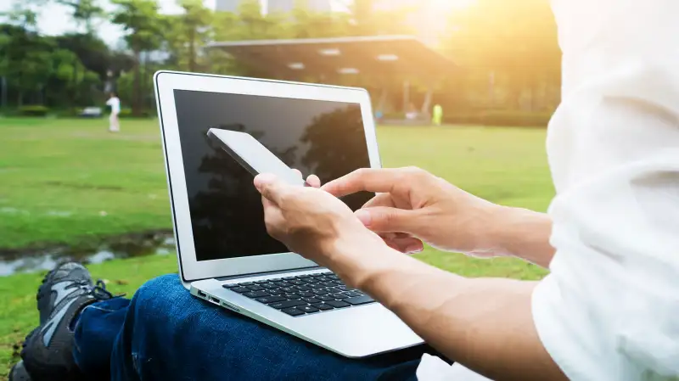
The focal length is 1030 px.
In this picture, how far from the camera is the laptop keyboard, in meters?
1.002
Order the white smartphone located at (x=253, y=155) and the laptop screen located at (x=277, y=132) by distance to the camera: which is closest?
white smartphone
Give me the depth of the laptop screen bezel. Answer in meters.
1.059
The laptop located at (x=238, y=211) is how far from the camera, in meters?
1.090
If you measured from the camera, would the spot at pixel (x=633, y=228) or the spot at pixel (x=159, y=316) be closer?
spot at pixel (x=633, y=228)
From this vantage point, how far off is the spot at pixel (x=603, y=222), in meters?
0.648
